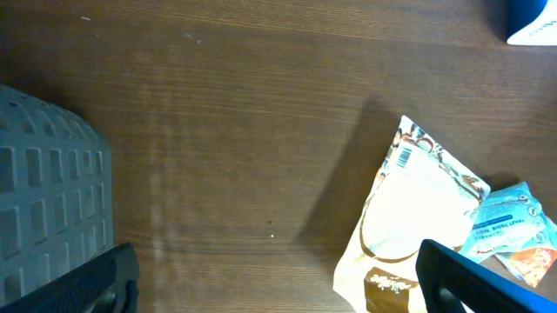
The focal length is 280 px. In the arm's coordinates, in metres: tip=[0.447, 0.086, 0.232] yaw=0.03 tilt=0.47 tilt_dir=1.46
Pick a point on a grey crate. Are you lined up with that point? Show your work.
Grey crate: at (55, 152)
Spot straight below the gripper: (264, 186)
Offset right in the image ~ -0.162 m
Offset up in the image ~ 0.036 m
Image right, in the arm's axes = (cos(yaw), sin(yaw)) = (cos(0.03), sin(0.03)) = (1.000, 0.030)
Image up, in the arm's axes = (-sin(yaw), cos(yaw)) = (-0.030, 1.000)
Move = offset right * image right + offset up * image up = -0.162 * (1.000, 0.030) + 0.036 * (-0.030, 1.000) = (-0.163, 0.031) m
New position = tip + move = (0.447, 0.086) + (-0.163, 0.031) = (0.284, 0.117) m
Length of the move = sqrt((-0.163)**2 + 0.031**2) = 0.166 m
Lined up (within 0.02 m)? 0.166 >= 0.02, so no
